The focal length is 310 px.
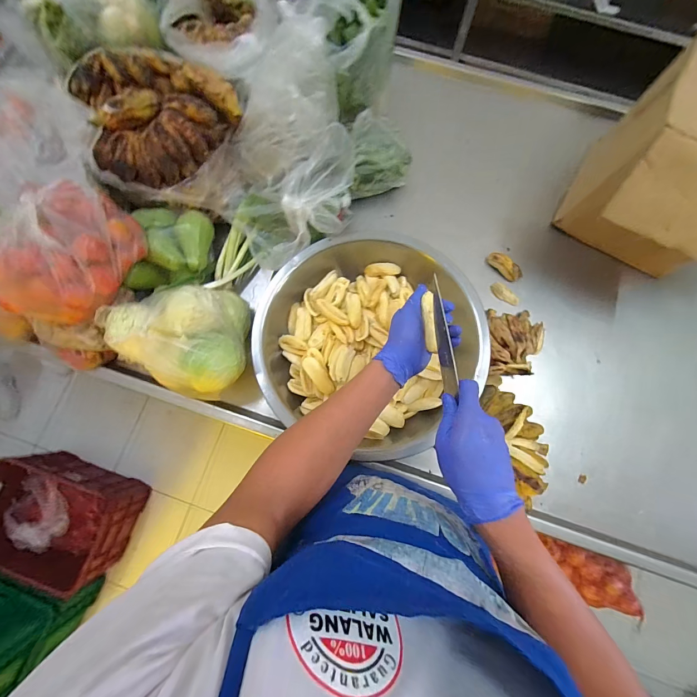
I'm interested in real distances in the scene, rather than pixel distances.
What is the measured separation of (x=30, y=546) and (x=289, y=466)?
1.306 metres

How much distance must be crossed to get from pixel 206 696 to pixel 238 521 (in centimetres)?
17.0

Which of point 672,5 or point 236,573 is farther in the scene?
point 672,5

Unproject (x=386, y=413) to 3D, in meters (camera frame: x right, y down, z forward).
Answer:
(0.078, 0.134, 0.633)

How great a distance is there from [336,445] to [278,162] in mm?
592

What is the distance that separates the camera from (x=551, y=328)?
0.731 m

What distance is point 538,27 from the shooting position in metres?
1.219

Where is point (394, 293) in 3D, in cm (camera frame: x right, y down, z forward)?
(10.1, -12.0, 67.8)

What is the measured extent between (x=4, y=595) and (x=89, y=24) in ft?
4.984

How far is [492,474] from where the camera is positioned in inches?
13.25

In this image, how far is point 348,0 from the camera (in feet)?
1.839

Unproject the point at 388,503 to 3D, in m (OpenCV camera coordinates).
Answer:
(0.050, 0.193, 0.385)

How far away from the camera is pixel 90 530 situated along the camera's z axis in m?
1.133

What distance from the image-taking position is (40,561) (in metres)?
1.037

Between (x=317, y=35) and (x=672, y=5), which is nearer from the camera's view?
(x=317, y=35)

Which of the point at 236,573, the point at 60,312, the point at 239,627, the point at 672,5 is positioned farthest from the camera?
the point at 672,5

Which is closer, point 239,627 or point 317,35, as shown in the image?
point 239,627

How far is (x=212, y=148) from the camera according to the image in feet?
2.161

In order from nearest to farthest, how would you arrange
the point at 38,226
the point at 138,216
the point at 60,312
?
1. the point at 38,226
2. the point at 60,312
3. the point at 138,216

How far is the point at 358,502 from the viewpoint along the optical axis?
1.304 ft

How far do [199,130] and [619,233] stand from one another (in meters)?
0.936

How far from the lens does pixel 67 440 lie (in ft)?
4.323

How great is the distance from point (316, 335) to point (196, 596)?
1.568ft
